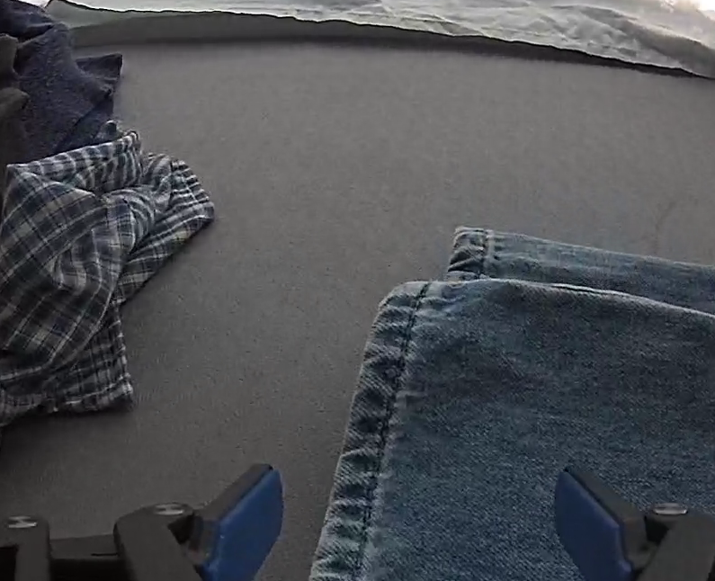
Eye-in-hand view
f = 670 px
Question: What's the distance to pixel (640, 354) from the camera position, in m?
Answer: About 0.209 metres.

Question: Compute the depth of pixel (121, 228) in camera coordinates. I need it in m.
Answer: About 0.260 metres.

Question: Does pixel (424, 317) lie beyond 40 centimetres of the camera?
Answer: No.

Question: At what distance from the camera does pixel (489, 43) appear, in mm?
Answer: About 440 millimetres.

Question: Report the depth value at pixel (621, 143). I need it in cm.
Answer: About 35.1 centimetres.

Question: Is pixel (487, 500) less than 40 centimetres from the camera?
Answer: Yes.

